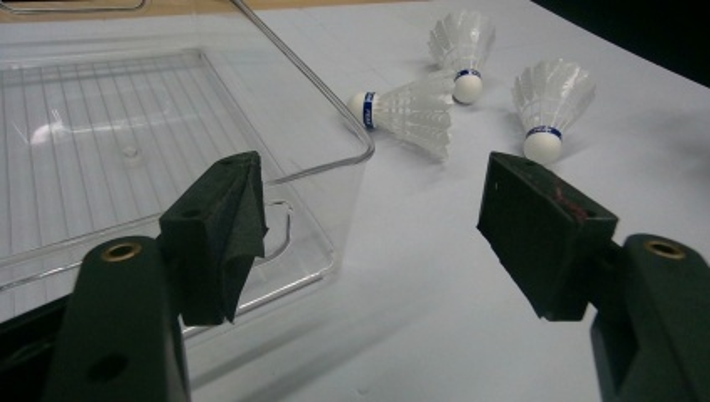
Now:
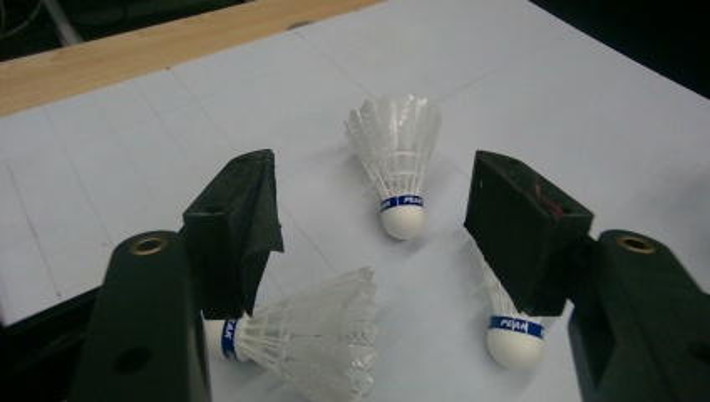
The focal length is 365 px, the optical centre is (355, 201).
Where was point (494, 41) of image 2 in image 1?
[528, 30]
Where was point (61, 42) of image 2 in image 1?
hidden
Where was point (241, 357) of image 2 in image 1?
[373, 118]
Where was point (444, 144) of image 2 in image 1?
[492, 71]
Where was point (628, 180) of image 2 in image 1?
[626, 109]
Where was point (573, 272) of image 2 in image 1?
on the gripper
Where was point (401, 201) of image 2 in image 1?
[468, 72]
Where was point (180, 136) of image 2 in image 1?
[313, 39]
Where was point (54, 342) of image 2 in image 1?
on the gripper
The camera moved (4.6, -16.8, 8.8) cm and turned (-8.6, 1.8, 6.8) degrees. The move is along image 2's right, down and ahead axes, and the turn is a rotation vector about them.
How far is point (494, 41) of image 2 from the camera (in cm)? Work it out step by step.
Same point in image 1: (528, 30)
Lens distortion: small
Without the rotation = (528, 30) rotated by (8.6, -1.8, -6.8) degrees = (503, -60)
Disparity in y = -60 − 41 = -101 px
Pixels from centre = -60 − 201 = -261 px
Depth = (focal length × move down − pixels from centre × move ahead) / disparity = (365 × (-16.8) − (-261) × 8.8) / (-101) = (-6132 − (-2296.8)) / (-101) = -3835.2 / (-101) = 38.0 cm
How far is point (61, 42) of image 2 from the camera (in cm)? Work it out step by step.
Same point in image 1: hidden, so can't triangulate
Depth ≈ 126.9 cm
